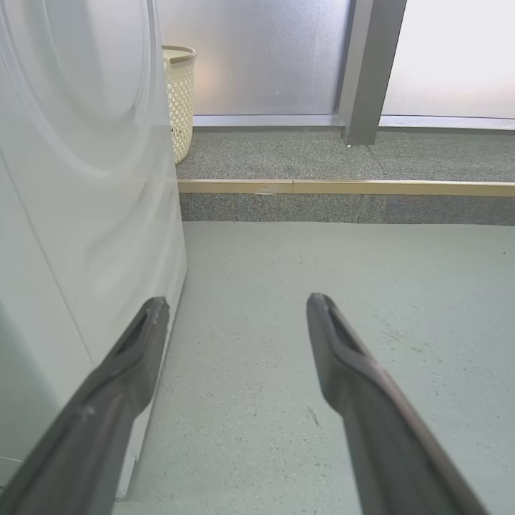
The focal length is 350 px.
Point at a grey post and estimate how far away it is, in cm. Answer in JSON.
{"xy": [368, 71], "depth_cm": 89.1}
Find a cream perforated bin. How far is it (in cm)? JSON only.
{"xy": [179, 99], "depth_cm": 77.9}
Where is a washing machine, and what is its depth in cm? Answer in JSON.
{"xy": [16, 215], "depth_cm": 21.3}
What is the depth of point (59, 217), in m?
0.261
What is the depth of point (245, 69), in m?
0.976
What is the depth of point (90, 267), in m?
0.314
